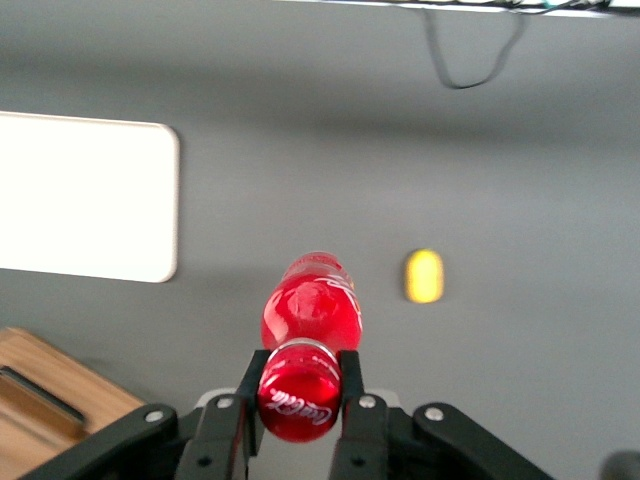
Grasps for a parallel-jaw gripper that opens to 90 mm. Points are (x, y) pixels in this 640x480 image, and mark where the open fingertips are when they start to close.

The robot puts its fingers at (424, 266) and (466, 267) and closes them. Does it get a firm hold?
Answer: No

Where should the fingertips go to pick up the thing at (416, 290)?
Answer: [[400, 275], [442, 274]]

